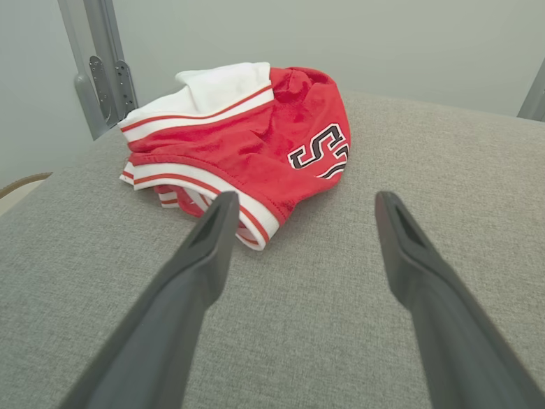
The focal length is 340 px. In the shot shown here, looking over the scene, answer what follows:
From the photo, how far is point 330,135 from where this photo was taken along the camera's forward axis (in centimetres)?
31.9

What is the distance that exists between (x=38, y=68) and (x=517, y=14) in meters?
0.938

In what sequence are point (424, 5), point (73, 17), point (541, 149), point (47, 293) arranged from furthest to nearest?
1. point (73, 17)
2. point (424, 5)
3. point (541, 149)
4. point (47, 293)

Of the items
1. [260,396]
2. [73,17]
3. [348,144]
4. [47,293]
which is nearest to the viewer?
[260,396]

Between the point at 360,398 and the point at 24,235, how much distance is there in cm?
26.0

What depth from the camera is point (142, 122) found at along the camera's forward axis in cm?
27.3

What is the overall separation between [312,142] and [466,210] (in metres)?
0.142

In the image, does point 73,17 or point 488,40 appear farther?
point 73,17

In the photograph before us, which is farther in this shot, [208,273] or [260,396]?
[260,396]

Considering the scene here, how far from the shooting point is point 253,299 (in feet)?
0.716

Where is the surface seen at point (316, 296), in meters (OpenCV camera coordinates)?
(0.028, 0.058, 0.219)

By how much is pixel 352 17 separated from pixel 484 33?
270mm

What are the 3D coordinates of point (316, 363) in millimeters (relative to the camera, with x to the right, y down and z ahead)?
(25, 88, 193)

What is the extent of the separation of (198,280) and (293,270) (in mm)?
159

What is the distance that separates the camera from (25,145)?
2.179 ft

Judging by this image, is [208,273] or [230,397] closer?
[208,273]

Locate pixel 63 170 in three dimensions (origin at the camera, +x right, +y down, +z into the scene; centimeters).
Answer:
(-20.0, -3.3, 33.7)

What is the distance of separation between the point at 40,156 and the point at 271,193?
679mm

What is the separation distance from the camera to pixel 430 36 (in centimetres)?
66.8

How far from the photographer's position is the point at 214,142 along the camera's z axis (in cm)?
24.7

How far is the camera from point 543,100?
27.26 inches

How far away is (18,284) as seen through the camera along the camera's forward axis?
232 mm

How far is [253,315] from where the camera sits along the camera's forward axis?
0.694 feet
